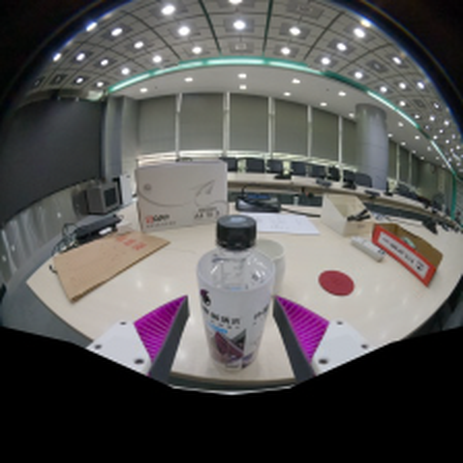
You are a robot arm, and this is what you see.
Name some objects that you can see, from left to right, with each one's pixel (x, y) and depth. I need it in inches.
1. brown paper envelope: [81, 269]; 13.1 in
2. black electronic device: [85, 232]; 18.8 in
3. white cardboard box: [184, 193]; 22.7 in
4. clear plastic bottle: [234, 278]; 5.0 in
5. black electronic device: [244, 203]; 33.1 in
6. black office chair: [253, 164]; 181.9 in
7. white paper sheet: [265, 222]; 26.7 in
8. white cup: [273, 251]; 13.4 in
9. black office chair: [275, 166]; 191.8 in
10. black office chair: [298, 168]; 190.7 in
11. black office chair: [315, 170]; 198.5 in
12. black office chair: [333, 174]; 201.7 in
13. white open box: [335, 211]; 23.7 in
14. red round coaster: [337, 284]; 13.2 in
15. black office chair: [360, 178]; 116.0 in

